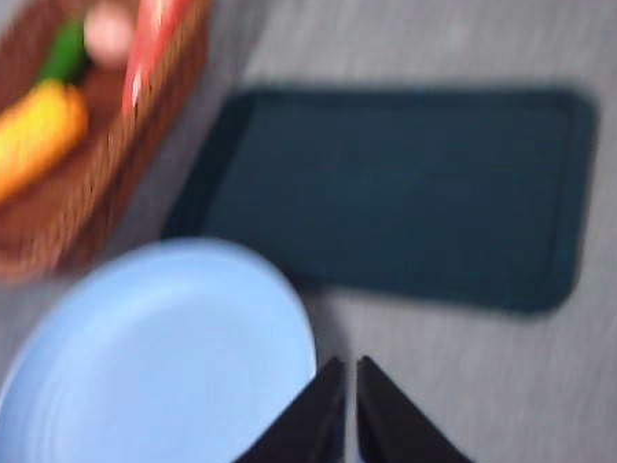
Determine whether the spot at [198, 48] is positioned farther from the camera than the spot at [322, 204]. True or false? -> True
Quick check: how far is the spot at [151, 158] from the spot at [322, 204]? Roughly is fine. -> 16 cm
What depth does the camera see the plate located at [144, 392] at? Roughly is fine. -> 38 cm
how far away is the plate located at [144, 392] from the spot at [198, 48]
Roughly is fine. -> 26 cm
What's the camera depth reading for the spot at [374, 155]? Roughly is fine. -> 40 cm
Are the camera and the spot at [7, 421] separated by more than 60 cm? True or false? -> False
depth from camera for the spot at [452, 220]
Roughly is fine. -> 36 cm
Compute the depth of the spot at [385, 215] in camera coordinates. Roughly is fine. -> 38 cm
